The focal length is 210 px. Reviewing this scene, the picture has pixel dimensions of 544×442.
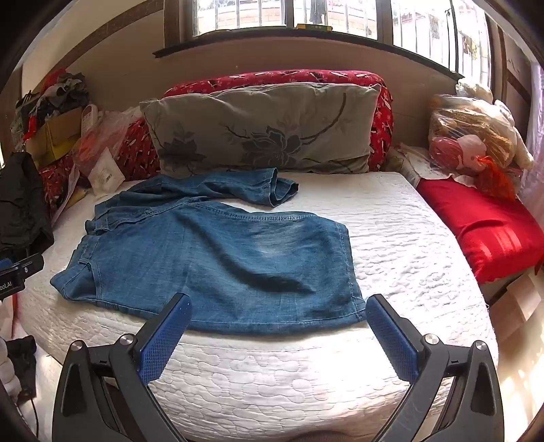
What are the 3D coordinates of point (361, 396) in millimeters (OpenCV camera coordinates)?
(98, 187, 169)

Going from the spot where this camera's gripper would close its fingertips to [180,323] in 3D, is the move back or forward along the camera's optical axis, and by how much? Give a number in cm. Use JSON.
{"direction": "back", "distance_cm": 3.8}

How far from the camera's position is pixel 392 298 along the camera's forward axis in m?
0.265

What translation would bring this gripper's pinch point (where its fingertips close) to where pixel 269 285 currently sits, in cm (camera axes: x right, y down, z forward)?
(-1.1, 3.6, 15.4)

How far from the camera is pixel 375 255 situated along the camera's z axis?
1.086 feet

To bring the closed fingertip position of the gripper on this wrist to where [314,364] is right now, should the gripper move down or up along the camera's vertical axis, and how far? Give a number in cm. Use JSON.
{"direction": "down", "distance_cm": 11.8}

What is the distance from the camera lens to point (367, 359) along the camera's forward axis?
0.669 feet

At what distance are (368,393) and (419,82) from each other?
117.2cm

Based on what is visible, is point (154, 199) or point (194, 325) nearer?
point (194, 325)

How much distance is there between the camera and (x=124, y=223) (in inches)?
14.95

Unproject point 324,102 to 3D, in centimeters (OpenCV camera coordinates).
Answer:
(12.2, -33.0, 44.6)

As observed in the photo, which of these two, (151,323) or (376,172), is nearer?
(151,323)

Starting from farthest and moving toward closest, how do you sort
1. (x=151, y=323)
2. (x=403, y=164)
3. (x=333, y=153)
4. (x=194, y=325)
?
(x=403, y=164) → (x=333, y=153) → (x=194, y=325) → (x=151, y=323)

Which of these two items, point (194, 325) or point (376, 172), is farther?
point (376, 172)

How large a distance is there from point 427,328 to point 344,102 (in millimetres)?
518

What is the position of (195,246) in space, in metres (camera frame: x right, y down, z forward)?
(-0.137, 0.023, 0.336)

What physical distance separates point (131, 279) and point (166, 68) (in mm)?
872

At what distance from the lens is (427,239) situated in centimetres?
35.0

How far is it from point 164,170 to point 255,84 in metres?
0.378

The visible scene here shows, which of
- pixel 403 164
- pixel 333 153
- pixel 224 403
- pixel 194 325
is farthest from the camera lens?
pixel 403 164

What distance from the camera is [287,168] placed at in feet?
1.896

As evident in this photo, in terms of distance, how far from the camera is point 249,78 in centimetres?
49.5

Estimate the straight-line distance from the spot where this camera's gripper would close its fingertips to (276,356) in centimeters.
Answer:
14.2

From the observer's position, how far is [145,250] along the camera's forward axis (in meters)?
0.321

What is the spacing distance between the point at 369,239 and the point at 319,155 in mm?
291

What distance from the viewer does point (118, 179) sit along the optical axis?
22.22 inches

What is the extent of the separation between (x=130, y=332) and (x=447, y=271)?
21.35 inches
